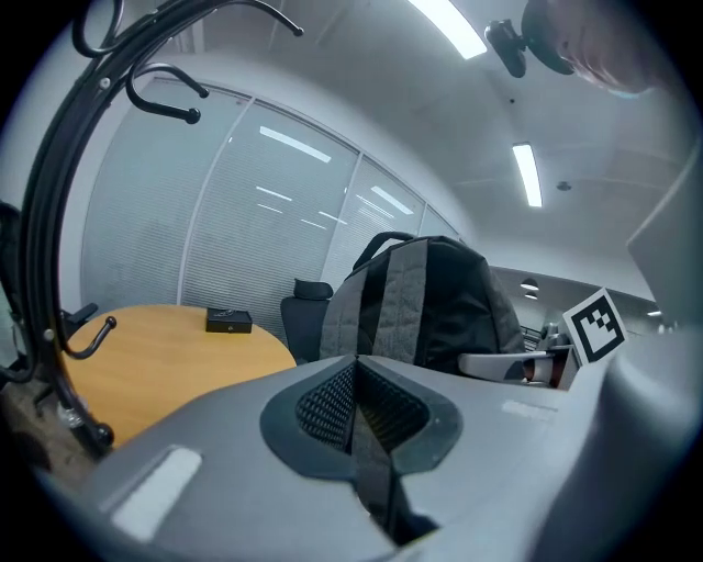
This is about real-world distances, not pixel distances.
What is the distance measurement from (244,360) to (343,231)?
1.17 metres

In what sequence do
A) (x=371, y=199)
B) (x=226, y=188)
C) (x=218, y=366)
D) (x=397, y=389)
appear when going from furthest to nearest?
(x=371, y=199)
(x=226, y=188)
(x=218, y=366)
(x=397, y=389)

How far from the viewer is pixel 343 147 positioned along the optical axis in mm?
1245

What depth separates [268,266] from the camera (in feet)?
3.75

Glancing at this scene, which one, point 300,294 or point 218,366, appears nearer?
point 218,366

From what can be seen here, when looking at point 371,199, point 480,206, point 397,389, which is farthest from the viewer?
point 480,206

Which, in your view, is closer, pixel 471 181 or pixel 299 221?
pixel 299 221

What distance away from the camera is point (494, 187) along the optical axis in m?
1.80

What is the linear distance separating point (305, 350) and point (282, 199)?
1095 millimetres

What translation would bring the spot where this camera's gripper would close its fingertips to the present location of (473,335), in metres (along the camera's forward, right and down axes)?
(0.066, 0.145, 0.020)

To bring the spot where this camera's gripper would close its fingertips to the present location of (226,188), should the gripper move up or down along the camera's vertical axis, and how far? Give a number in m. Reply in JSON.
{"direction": "up", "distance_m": 0.665}

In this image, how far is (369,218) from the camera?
1.51 meters

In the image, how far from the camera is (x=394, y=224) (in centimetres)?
167.3

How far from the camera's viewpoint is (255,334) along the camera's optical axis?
80.5cm

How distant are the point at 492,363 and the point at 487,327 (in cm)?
4.8

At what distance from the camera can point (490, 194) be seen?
1986 millimetres

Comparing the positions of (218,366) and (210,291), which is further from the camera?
(210,291)

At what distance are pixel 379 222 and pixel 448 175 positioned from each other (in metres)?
1.57

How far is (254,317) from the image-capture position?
114.5 centimetres

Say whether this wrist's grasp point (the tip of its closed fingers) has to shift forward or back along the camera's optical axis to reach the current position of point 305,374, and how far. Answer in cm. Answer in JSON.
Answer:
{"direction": "back", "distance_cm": 2.9}

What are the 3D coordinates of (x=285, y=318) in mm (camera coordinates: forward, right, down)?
(985, -430, 260)

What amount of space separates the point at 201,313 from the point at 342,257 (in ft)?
3.65

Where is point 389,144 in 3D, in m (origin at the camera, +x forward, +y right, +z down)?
(1.451, 0.383, -1.415)

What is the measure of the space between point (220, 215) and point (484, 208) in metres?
3.56

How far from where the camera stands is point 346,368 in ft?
0.31

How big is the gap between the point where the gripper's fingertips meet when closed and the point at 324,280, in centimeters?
130.9

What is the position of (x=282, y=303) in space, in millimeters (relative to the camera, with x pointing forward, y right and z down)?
(1001, -448, 164)
